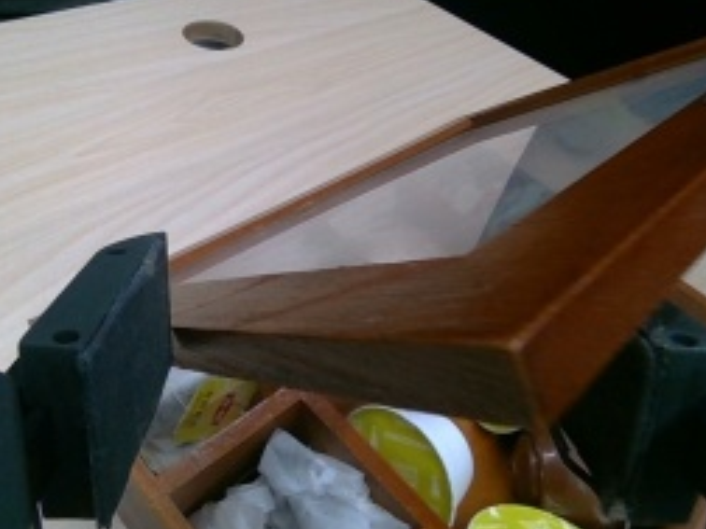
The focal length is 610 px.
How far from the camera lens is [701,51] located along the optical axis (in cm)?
24.0

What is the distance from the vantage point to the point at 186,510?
0.198 meters

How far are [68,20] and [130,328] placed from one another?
46.4 cm

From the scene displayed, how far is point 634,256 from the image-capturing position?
6.5cm

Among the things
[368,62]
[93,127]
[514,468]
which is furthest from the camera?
[368,62]

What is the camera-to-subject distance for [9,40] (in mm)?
414

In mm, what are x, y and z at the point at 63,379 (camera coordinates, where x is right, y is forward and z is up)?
(-33, 66, -13)

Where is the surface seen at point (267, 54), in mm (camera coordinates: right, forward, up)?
(-69, 481, 169)

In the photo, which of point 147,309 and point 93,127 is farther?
point 93,127

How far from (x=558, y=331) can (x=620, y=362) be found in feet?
0.087

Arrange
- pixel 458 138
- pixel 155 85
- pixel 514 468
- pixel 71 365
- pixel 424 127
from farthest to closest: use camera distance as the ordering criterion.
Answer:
pixel 424 127 → pixel 155 85 → pixel 458 138 → pixel 514 468 → pixel 71 365

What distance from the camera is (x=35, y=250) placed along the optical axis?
29.3 cm

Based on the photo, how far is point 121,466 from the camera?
7.5cm

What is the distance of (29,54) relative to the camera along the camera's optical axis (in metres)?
0.407

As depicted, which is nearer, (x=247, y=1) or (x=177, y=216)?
(x=177, y=216)

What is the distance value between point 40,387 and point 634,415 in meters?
0.069

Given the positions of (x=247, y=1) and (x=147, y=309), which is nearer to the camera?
(x=147, y=309)

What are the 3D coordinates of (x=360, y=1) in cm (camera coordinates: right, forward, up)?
(0.6, 59.0, 25.7)

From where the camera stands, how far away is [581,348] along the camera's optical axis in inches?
2.29

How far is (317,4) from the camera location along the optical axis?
56.7 centimetres

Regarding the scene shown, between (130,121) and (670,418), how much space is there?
374 millimetres

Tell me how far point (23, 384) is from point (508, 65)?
1.834ft

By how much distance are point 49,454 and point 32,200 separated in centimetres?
29.2
